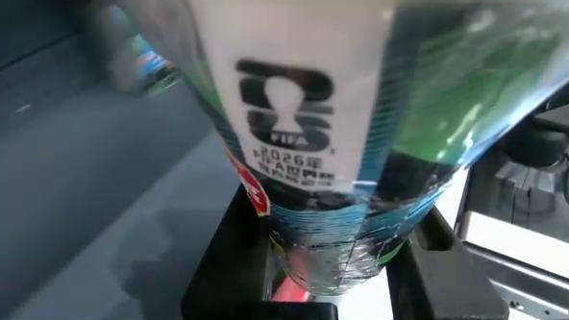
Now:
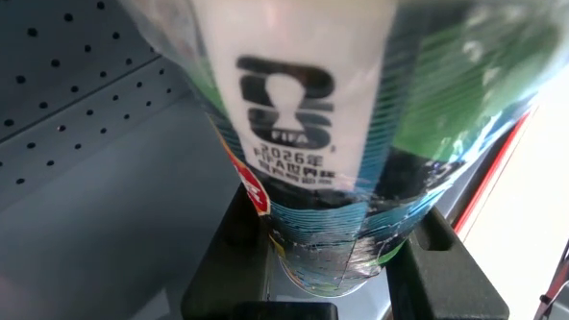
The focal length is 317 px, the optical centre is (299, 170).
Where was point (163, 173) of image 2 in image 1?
[35, 184]
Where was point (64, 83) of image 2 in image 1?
out of view
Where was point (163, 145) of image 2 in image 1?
[36, 155]
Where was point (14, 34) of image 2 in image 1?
out of view
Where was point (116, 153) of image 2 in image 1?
out of view
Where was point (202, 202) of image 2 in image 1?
[79, 209]
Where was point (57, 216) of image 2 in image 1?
out of view
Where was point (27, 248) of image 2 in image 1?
out of view
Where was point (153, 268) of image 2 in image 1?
[18, 285]
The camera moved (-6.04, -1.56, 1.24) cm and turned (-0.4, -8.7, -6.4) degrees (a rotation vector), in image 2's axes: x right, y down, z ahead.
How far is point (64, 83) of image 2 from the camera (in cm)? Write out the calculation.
In image 1: out of view, so can't triangulate
Depth ≈ 24.5 cm
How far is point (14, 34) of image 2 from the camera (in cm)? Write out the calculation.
In image 1: out of view, so can't triangulate
Depth ≈ 20.6 cm
